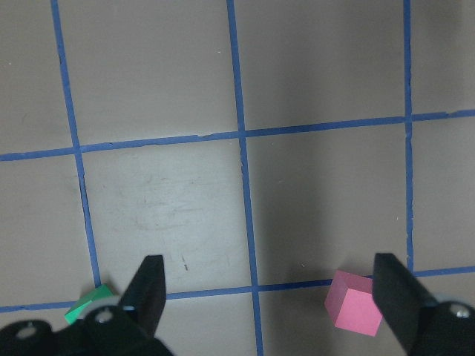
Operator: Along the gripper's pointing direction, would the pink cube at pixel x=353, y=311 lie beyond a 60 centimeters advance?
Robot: No.
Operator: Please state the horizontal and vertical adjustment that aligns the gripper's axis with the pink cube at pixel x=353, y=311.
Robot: 13.6 centimeters right / 21.4 centimeters down.
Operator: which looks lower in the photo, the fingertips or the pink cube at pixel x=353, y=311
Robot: The pink cube at pixel x=353, y=311.
